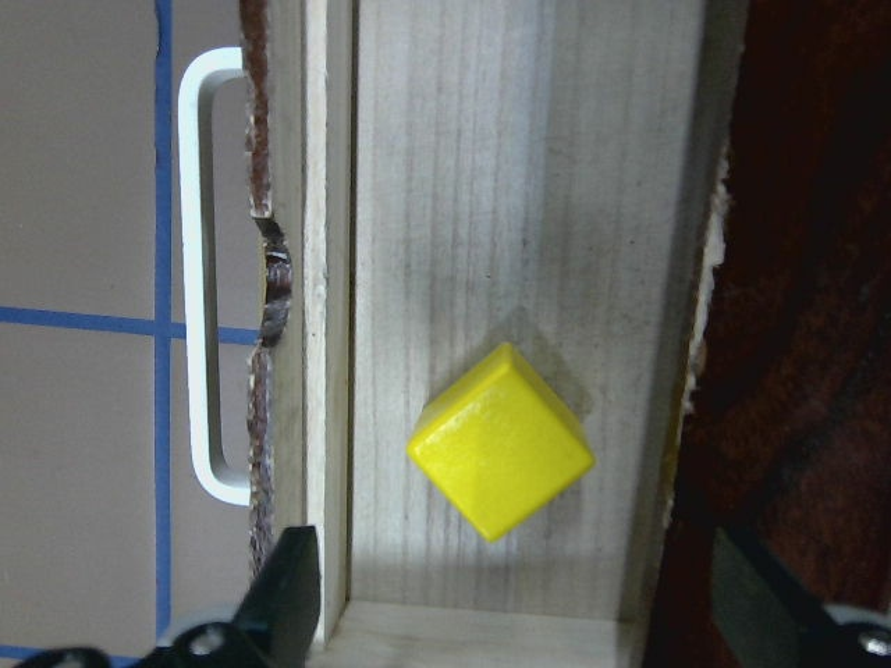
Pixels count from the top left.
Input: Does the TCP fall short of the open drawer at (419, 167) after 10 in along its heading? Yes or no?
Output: no
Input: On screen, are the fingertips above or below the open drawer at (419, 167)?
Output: below
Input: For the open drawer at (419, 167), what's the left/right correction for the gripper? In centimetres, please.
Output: left: 2.9
